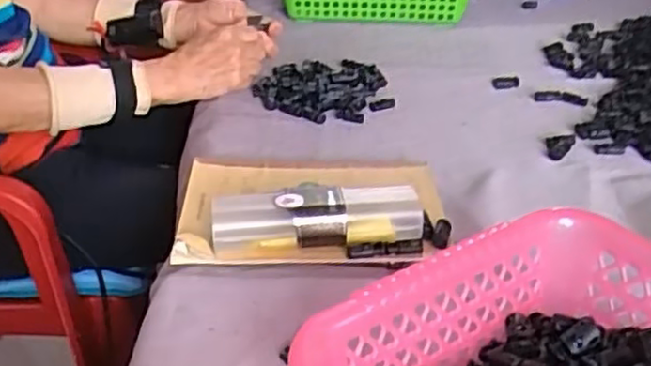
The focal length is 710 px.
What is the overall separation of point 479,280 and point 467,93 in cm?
45.6

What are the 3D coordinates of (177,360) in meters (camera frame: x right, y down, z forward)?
(-0.088, 0.106, 0.417)

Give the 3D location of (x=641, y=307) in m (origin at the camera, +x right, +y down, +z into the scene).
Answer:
(0.175, 0.069, 0.399)

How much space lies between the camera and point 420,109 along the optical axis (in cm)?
76.8

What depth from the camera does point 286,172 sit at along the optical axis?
0.63 m

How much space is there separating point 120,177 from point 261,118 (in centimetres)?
17.8

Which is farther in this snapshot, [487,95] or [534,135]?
[487,95]

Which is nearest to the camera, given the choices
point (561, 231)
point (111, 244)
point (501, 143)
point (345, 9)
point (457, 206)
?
point (561, 231)

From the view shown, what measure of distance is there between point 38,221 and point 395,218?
358 millimetres

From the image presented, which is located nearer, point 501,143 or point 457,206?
point 457,206

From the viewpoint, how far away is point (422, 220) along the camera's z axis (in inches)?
20.98

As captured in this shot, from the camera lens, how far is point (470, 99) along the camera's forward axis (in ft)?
2.63

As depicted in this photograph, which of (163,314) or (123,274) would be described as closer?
(163,314)

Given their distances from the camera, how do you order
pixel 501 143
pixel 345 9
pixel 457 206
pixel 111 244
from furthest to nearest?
pixel 345 9 → pixel 111 244 → pixel 501 143 → pixel 457 206

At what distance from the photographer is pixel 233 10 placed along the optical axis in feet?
2.93

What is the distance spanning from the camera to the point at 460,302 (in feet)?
1.27

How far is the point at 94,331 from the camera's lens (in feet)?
2.58

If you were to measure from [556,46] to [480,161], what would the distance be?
0.34 meters

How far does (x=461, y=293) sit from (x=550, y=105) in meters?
0.46

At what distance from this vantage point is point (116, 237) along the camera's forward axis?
2.551 ft

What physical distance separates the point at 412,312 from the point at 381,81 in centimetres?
48.3

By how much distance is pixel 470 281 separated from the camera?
1.276ft

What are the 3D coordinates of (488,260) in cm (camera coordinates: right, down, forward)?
(9.0, 4.3, 39.6)
